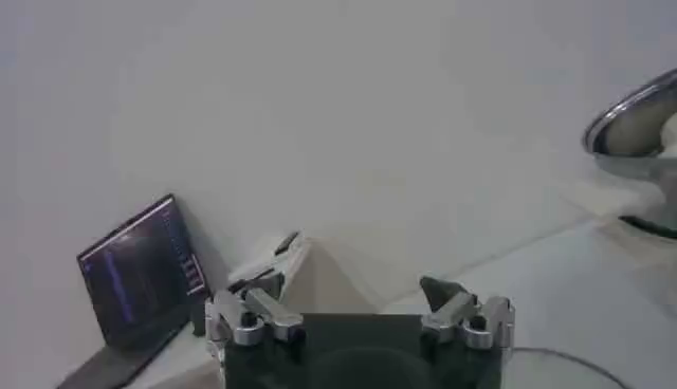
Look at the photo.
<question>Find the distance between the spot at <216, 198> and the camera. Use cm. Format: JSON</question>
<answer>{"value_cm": 77.5}</answer>
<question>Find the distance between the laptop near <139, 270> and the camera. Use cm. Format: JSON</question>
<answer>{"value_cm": 81.9}</answer>
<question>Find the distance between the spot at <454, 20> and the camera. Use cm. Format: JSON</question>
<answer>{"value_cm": 58.2}</answer>
